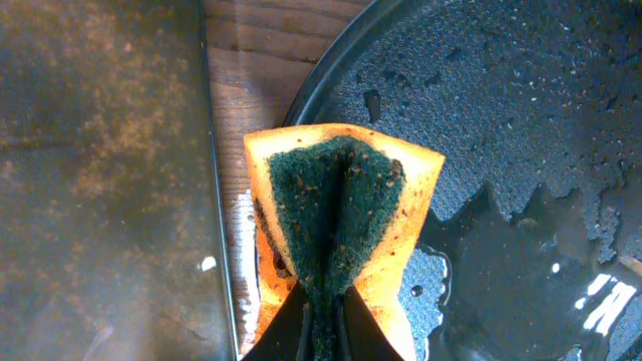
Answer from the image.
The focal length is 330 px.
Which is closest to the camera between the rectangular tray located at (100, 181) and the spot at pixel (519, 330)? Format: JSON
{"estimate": "rectangular tray located at (100, 181)"}
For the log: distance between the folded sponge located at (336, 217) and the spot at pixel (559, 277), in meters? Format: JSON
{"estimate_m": 0.237}
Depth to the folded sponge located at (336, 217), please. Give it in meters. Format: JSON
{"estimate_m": 0.086}
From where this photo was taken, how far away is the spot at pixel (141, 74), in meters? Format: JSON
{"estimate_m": 0.170}
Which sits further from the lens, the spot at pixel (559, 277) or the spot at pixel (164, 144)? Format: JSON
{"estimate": "spot at pixel (559, 277)"}
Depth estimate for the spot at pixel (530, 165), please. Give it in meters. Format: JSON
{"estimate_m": 0.217}
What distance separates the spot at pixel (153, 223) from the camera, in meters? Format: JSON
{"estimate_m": 0.185}
